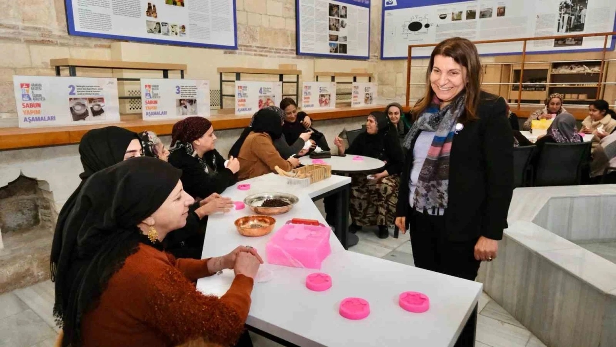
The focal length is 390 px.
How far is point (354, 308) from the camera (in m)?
1.09
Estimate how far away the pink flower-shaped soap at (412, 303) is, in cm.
111.4
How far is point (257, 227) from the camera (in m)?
1.74
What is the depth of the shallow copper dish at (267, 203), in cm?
207.2
